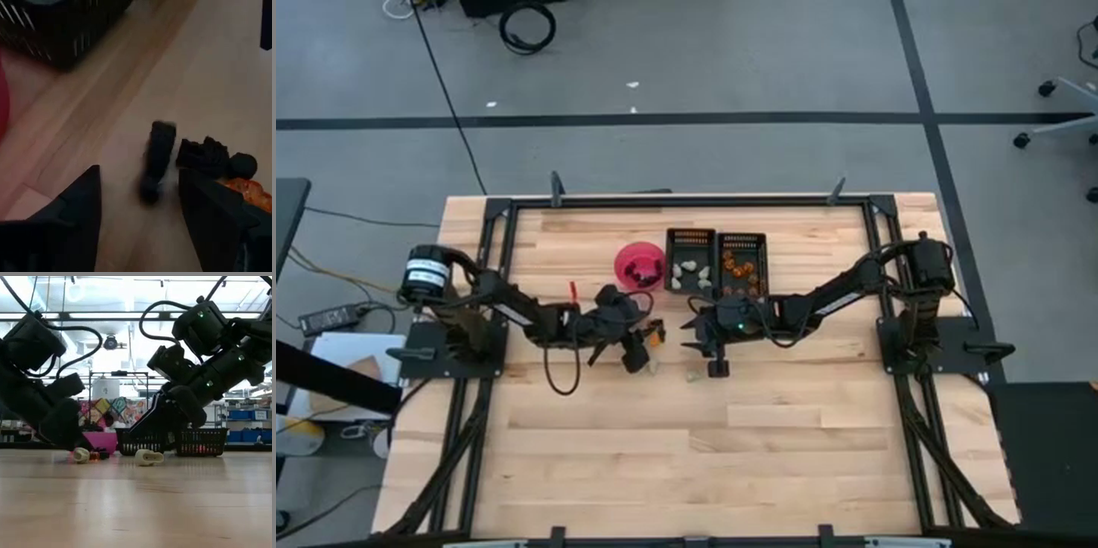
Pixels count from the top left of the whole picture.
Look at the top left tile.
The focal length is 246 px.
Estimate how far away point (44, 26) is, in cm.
11.7
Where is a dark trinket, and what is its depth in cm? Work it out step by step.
Location: (155, 158)
Opposite edges: (147, 205), (165, 121)
Span in pixels = √((165 − 147)² + (205 − 121)²) = 86 px
Actual span ≈ 3.9 cm
Depth = focal length × actual span ÷ span in pixels = 246 × 3.9 ÷ 86 = 11.2 cm
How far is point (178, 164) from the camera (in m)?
0.12
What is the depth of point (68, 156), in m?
0.12
